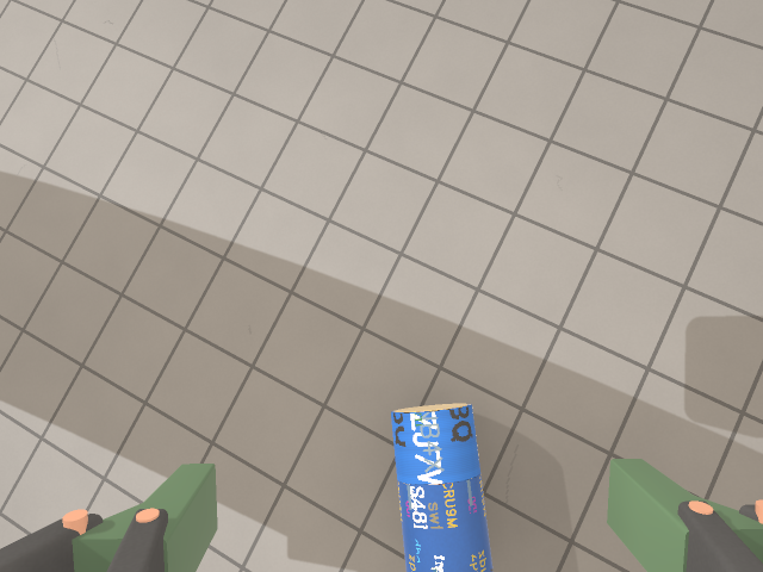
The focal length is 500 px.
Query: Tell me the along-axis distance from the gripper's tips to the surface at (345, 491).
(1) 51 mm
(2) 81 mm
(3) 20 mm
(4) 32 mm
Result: (4)
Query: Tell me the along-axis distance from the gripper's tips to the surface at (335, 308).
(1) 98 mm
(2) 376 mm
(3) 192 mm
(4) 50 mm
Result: (4)
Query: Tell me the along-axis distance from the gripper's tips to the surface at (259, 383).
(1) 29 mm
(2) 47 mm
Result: (2)
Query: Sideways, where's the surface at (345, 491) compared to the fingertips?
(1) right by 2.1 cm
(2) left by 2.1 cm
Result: (2)
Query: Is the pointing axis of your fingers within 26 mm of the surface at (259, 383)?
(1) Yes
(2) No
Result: (2)
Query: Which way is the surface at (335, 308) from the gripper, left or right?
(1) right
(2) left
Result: (2)
